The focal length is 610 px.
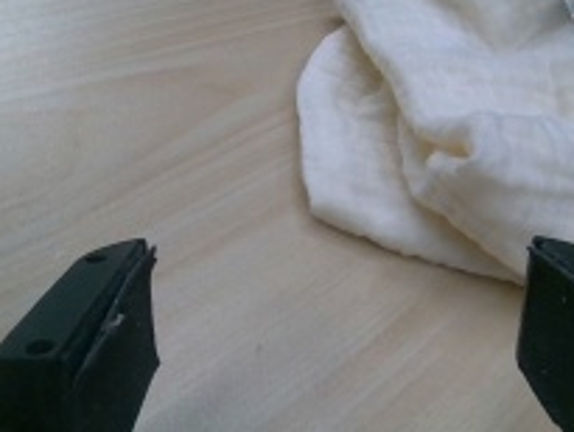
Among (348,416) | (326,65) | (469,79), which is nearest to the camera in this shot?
(348,416)

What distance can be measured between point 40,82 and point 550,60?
0.549ft

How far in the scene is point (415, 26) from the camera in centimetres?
22.0

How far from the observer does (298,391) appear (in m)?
0.15

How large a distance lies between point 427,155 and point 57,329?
13.6 cm

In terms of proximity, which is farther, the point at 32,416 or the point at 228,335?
the point at 228,335

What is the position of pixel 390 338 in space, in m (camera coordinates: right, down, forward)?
(0.028, 0.033, 0.162)

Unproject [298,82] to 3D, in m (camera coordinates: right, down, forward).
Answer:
(0.004, -0.048, 0.223)

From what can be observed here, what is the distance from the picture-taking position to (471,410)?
153 millimetres

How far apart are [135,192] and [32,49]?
69mm

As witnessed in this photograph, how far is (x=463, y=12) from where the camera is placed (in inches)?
8.82

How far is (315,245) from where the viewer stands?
6.98 inches

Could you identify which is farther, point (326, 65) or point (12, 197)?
point (326, 65)

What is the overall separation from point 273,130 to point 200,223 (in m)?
0.05

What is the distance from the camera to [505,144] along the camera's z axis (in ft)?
0.55

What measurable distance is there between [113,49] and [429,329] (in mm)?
141

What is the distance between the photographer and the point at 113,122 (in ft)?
0.62

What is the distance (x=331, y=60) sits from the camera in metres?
0.23

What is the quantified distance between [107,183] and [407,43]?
11.2cm

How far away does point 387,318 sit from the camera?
0.17m

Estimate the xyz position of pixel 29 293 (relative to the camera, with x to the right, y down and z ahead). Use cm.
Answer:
(-6.2, 1.9, 14.6)

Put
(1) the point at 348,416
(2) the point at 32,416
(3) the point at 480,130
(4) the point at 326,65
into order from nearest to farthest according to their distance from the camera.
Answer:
(2) the point at 32,416 → (1) the point at 348,416 → (3) the point at 480,130 → (4) the point at 326,65

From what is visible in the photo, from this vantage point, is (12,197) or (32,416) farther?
(12,197)
